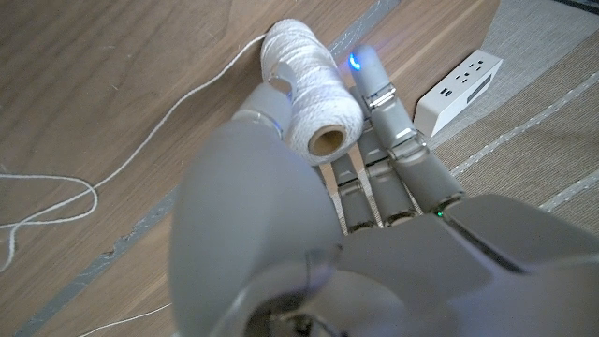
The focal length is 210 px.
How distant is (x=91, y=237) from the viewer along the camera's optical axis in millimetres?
192

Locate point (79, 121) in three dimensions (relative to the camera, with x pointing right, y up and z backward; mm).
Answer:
(-145, 34, -135)

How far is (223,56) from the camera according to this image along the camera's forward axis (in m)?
0.158

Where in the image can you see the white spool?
(311,93)

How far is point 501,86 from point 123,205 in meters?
0.581

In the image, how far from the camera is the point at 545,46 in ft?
1.194

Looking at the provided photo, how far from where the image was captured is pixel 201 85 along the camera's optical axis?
6.41 inches

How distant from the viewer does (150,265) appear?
0.856ft

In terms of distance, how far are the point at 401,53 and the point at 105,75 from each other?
304 mm

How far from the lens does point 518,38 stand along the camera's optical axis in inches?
15.23

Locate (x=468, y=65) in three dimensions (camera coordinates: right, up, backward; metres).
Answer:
(0.286, 0.176, -0.352)

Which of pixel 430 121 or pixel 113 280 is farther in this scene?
pixel 430 121

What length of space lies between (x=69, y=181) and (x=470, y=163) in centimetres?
49.7

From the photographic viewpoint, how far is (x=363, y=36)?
219 mm

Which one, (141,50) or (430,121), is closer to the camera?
(141,50)

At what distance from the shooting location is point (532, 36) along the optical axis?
1.241ft

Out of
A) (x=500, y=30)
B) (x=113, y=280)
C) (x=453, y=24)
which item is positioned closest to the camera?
(x=113, y=280)

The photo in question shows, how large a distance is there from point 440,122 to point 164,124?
411 mm
